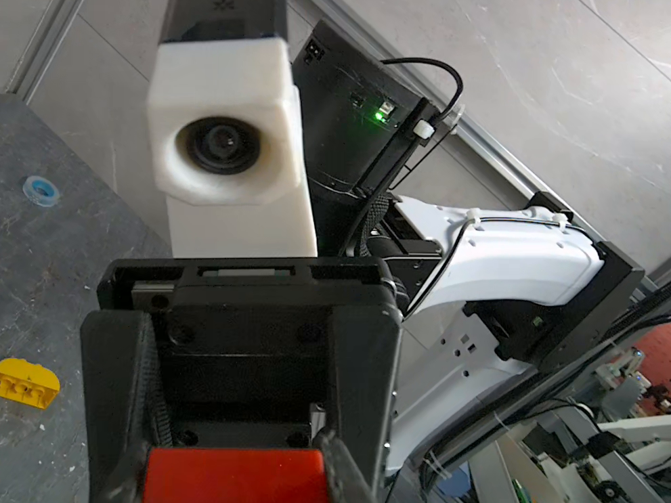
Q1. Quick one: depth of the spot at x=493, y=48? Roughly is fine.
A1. About 71 cm.

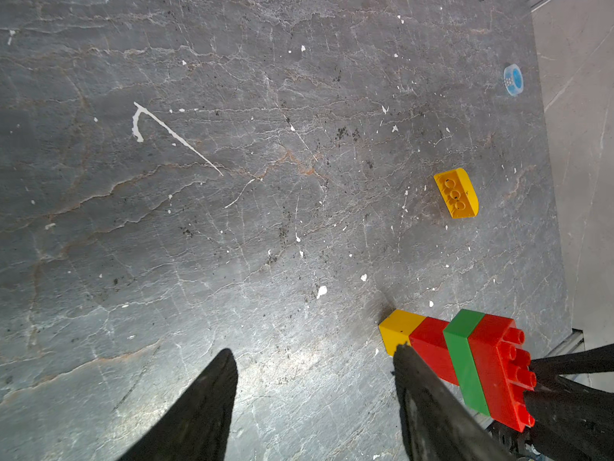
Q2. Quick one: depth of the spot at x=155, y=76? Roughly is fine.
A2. About 18 cm.

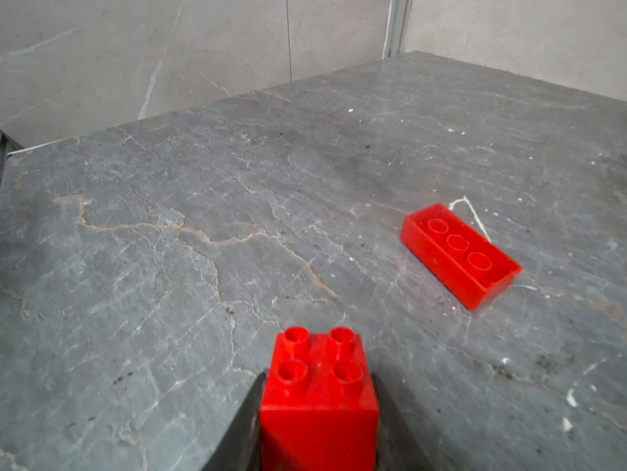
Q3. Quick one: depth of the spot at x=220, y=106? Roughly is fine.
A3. About 37 cm.

